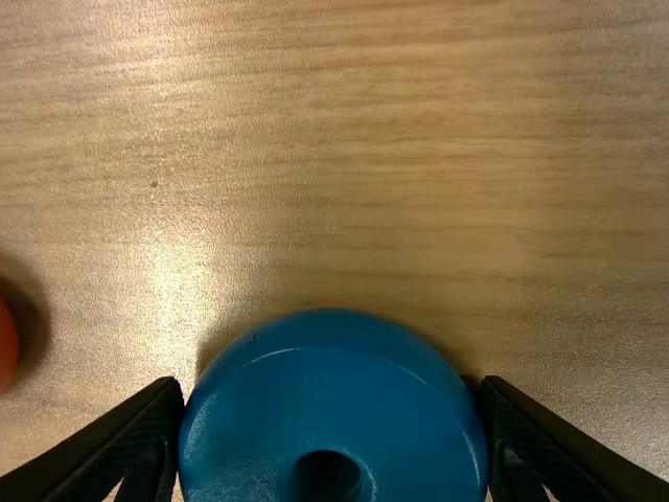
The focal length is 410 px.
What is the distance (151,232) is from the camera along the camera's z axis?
0.10 meters

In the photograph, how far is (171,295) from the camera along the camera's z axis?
0.10 meters

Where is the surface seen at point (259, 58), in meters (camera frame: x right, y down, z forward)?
(-0.015, -0.043, 0.089)

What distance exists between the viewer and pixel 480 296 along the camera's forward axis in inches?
3.67

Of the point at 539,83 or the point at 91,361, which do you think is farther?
the point at 91,361

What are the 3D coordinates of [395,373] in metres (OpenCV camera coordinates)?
(0.013, 0.023, 0.076)

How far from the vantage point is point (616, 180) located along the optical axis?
0.09 metres

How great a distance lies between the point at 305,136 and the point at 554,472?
0.08 meters

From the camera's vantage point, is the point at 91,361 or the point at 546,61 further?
the point at 91,361

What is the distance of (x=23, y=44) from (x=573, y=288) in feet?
0.45

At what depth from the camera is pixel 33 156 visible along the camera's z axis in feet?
0.32

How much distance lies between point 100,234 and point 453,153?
86 millimetres

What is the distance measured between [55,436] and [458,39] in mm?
142

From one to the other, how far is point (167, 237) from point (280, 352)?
0.04 metres

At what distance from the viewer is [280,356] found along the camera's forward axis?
7.8 centimetres

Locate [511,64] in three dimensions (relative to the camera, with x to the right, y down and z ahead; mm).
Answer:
(39, -40, 85)

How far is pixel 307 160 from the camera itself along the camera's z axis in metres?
0.09

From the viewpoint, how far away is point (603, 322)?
3.60 inches

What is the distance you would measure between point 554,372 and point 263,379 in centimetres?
6.8

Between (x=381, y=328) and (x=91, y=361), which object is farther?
(x=91, y=361)

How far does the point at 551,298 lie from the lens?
9.2 cm
